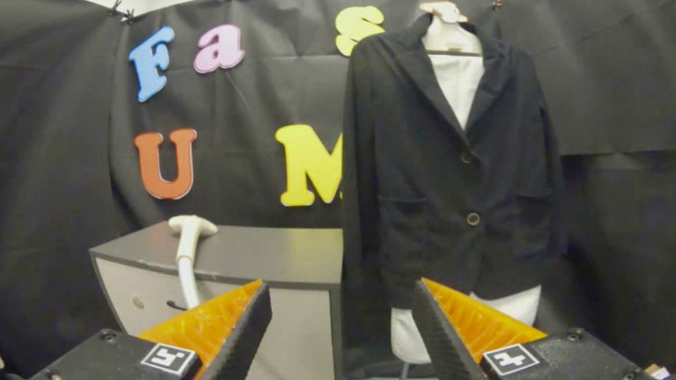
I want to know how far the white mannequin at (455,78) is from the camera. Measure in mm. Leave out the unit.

505

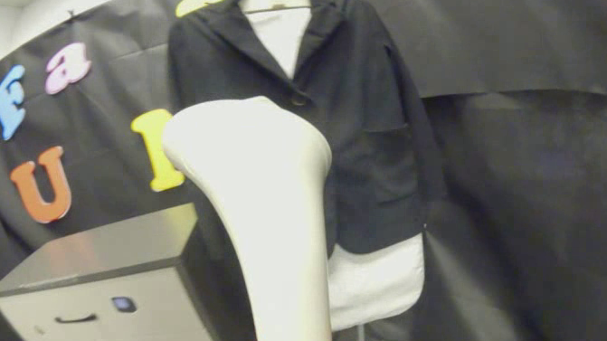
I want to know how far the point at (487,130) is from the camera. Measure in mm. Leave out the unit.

631

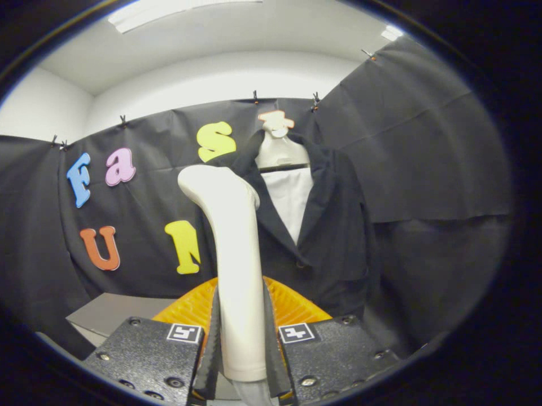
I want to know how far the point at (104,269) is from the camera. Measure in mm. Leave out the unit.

619

